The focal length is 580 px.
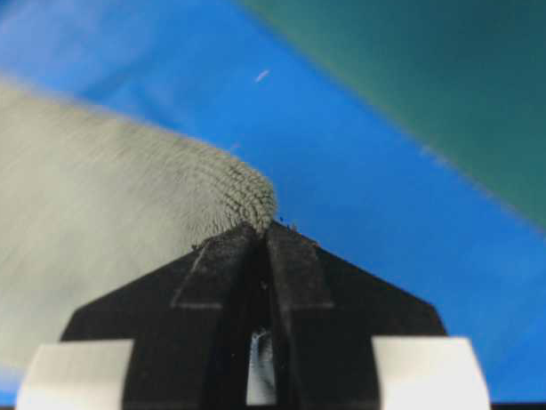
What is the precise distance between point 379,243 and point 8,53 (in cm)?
45.5

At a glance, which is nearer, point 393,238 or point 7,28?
point 393,238

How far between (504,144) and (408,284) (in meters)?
0.117

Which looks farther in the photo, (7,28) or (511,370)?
(7,28)

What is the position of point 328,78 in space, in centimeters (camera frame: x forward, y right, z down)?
(51.4, 4.9, -11.2)

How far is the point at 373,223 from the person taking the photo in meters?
0.434

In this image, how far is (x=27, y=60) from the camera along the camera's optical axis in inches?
24.01

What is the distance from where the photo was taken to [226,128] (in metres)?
0.509

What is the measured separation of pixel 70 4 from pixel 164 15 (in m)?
0.121

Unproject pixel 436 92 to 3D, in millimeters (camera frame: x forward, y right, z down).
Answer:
(426, 120, -82)

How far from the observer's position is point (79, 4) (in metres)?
0.638

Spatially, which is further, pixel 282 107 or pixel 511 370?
pixel 282 107

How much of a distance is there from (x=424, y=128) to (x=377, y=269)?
12.2 cm

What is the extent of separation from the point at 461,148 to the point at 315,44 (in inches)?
6.71

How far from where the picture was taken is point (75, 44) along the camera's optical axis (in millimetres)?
607

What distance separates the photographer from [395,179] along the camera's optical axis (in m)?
0.449

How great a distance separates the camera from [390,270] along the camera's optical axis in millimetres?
413

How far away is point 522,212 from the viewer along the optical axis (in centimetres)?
41.5

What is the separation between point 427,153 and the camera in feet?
1.494

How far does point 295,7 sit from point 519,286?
0.995ft

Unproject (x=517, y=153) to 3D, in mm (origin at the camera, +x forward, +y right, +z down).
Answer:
(396, 167, -35)
